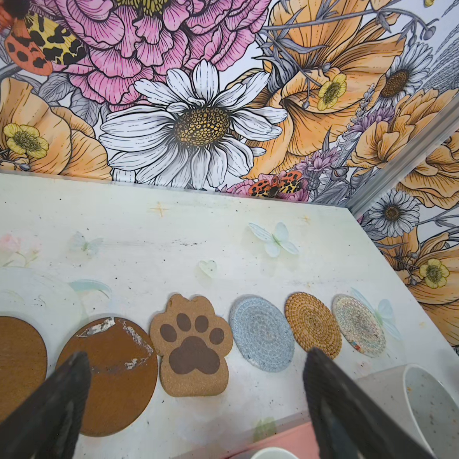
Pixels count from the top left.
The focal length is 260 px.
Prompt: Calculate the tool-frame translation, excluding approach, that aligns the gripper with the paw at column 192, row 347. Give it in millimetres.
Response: left by 10 millimetres and down by 209 millimetres

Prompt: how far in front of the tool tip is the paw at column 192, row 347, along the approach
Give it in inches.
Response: 6.8 inches

